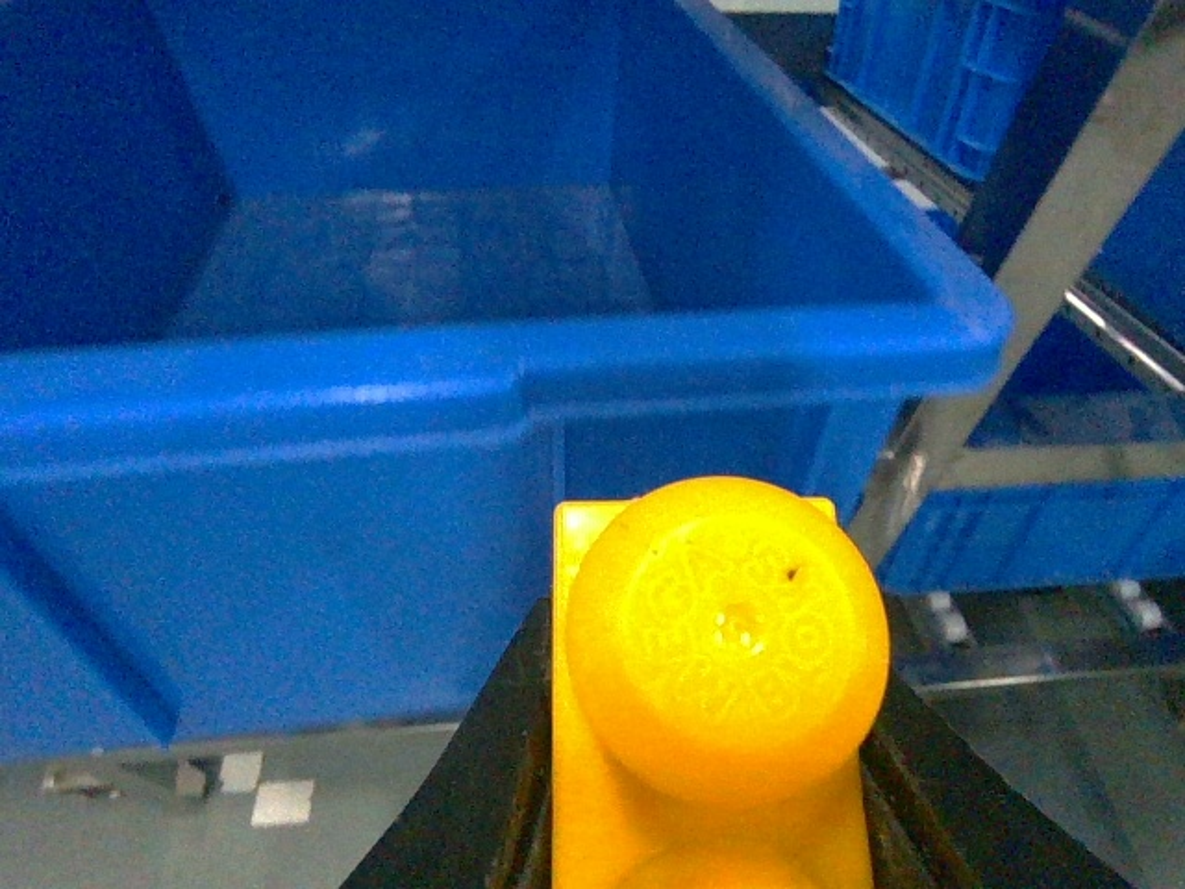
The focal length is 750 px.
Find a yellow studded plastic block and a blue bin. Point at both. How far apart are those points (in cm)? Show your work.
Yellow studded plastic block: at (723, 630), depth ~ 6.2 cm
Blue bin: at (373, 282), depth ~ 49.8 cm
Difference across the image ~ 21.2 cm
Depth difference = 49.8 - 6.2 = 43.6 cm
Distance = sqrt(difference across the image**2 + depth difference**2) = sqrt(21.2**2 + 43.6**2) = 48.5 cm
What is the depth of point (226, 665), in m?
0.231
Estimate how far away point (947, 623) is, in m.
0.788
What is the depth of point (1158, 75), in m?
0.235
